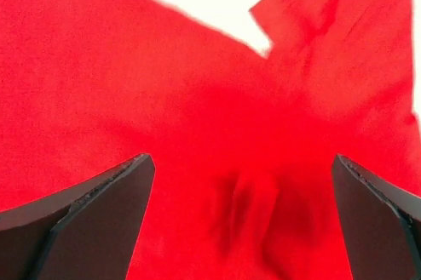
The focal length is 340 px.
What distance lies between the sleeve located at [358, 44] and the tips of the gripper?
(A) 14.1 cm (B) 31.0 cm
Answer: (A) 14.1 cm
